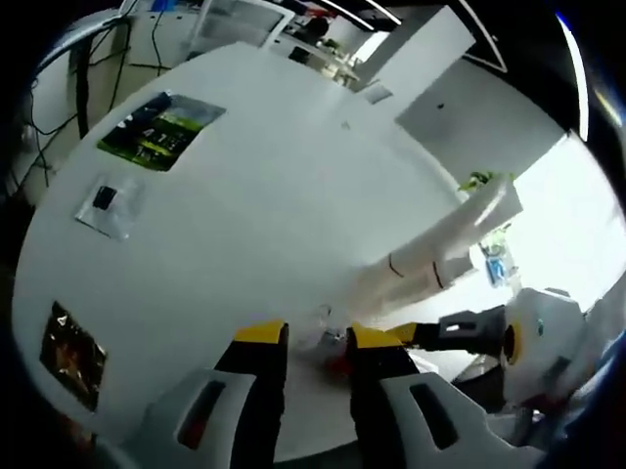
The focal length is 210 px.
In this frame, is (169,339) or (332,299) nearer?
(169,339)

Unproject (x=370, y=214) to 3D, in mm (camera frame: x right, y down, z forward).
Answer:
(81, -30, 306)

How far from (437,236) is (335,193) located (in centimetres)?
15.3

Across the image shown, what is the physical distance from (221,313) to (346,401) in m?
0.134

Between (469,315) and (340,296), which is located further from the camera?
(340,296)

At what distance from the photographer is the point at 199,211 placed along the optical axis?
161 mm

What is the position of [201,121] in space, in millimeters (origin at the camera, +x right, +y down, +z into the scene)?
(-151, -148, 211)

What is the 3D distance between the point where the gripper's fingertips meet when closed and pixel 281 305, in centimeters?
4.6

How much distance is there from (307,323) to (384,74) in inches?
118.06

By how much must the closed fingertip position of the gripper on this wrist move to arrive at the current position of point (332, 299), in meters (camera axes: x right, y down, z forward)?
(0.017, 0.012, 0.067)

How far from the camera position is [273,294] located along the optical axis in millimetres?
163

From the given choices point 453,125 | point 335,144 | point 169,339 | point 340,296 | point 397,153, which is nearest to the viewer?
point 169,339

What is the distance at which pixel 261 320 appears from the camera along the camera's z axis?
0.147 m

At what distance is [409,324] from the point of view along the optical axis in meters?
0.165

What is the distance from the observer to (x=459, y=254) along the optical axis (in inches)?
6.08

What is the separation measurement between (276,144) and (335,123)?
9.58 inches

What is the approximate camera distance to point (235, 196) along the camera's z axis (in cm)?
18.9

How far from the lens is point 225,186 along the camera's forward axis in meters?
0.189

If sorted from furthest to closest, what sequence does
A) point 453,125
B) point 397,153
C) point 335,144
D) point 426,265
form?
point 453,125 → point 397,153 → point 335,144 → point 426,265

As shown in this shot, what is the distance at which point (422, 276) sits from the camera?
0.582ft

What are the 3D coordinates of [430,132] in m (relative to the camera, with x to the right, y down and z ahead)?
(1.819, -1.627, 2.653)

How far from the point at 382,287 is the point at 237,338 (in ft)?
0.591

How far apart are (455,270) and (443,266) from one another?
1.2 cm

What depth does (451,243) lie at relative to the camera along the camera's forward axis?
0.523ft

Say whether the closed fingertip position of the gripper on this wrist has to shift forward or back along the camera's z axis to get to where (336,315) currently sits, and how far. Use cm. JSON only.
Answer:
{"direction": "forward", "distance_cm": 6.1}

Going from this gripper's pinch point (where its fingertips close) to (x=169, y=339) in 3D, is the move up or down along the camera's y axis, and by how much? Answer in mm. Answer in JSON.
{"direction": "down", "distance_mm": 21}

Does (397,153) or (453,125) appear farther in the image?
(453,125)
